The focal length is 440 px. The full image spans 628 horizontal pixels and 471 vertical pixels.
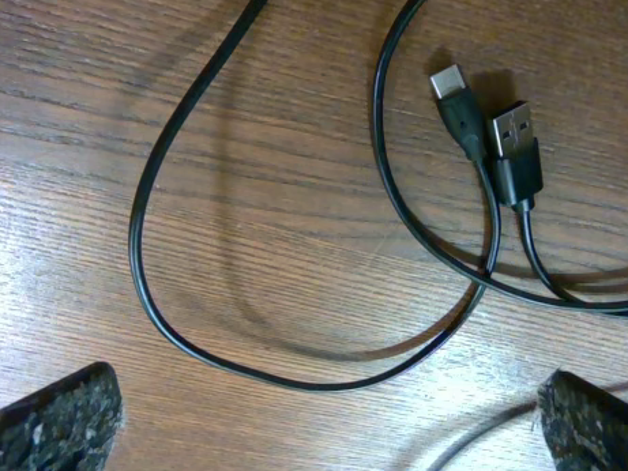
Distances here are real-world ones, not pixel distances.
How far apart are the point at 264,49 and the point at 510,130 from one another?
0.243 ft

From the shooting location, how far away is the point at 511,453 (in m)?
0.195

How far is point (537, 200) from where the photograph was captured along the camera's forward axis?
0.143 m

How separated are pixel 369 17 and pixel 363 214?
59mm

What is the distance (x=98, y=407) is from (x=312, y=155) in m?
0.088

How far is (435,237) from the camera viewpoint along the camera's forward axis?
5.88 inches

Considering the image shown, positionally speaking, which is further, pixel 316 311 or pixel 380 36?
pixel 316 311

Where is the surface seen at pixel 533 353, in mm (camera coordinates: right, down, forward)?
(87, 47, 170)

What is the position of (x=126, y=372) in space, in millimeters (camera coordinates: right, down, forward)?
(-73, 53, 177)

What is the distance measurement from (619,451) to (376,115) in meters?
0.098

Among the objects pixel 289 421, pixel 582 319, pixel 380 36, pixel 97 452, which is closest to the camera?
pixel 97 452

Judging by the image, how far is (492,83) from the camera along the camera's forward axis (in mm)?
128

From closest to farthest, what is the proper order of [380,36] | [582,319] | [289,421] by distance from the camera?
[380,36], [582,319], [289,421]

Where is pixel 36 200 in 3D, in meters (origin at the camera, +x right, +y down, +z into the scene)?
(-0.089, -0.011, 0.147)

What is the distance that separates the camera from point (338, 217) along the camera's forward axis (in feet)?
0.483

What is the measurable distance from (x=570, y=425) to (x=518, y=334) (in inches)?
3.42

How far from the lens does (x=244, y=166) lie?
5.54 inches

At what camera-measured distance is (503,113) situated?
4.85 inches

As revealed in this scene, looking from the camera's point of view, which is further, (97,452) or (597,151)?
(597,151)

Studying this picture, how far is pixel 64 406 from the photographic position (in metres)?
0.077

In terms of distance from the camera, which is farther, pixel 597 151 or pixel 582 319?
pixel 582 319

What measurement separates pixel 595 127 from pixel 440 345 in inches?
3.65

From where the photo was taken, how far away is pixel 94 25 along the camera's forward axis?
0.409 ft
